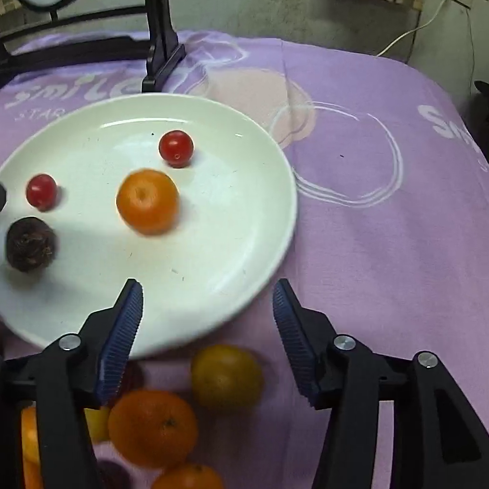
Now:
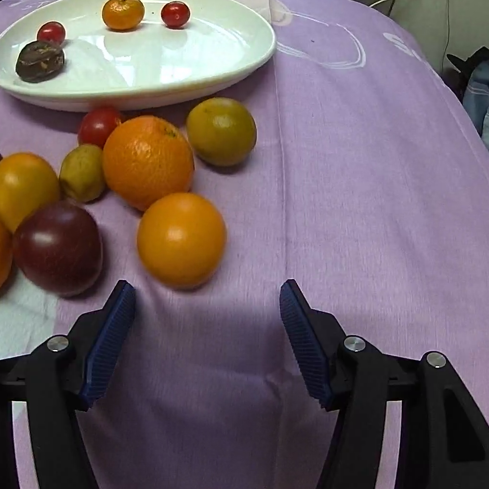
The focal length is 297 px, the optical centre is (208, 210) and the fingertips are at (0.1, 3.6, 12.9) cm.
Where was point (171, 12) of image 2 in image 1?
[170, 149]
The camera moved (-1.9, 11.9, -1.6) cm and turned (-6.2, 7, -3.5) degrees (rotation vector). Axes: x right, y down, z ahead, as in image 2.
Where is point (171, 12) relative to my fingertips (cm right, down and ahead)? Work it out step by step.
In image 1: (170, 149)
Lens distortion: too large to triangulate
Estimated depth: about 24.8 cm
Right of the camera: about -3.8 cm
Down from the camera: about -19.8 cm
Offset = (right, down, depth) - fingertips = (-3.8, -19.8, 24.8) - (0.1, 3.6, 12.9) = (-3.9, -23.4, 11.9) cm
Between the fingers? no
